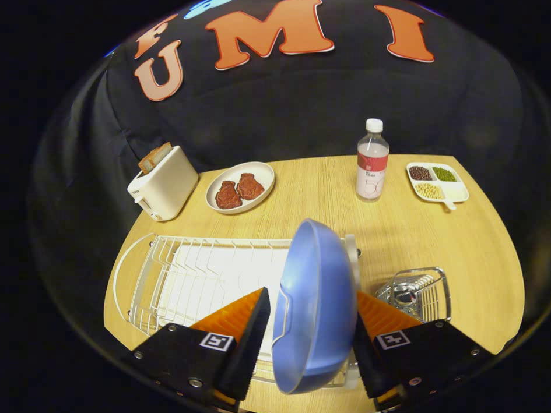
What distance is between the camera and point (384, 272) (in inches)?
9.69

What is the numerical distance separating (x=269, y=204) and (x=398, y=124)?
1.561 ft

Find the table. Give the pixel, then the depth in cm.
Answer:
[421,229], 27.4 cm

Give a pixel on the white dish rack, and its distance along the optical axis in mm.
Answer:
(188, 276), 329 mm

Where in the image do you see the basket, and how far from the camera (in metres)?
(421,292), 0.190 metres

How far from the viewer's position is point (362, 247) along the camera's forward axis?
0.291 metres

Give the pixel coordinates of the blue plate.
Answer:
(315, 304)

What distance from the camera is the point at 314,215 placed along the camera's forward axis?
371mm

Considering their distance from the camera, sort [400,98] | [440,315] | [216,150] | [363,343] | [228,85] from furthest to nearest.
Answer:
[216,150]
[228,85]
[400,98]
[440,315]
[363,343]

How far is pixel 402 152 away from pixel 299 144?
0.352 meters

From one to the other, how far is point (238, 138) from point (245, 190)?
0.924 ft

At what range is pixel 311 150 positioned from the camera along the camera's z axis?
0.602m

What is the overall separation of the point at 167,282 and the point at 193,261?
0.087 meters

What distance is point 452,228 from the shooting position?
24.9 cm

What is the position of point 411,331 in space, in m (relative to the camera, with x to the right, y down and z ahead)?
(0.057, 0.064, 0.049)

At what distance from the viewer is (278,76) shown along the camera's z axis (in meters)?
0.419

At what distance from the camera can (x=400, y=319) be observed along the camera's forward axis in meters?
0.068

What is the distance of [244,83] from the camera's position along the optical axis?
0.452 metres

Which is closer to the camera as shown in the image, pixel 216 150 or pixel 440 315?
pixel 440 315

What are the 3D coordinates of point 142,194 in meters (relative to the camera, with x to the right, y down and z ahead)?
(-0.346, -0.037, 0.403)

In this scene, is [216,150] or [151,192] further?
[216,150]
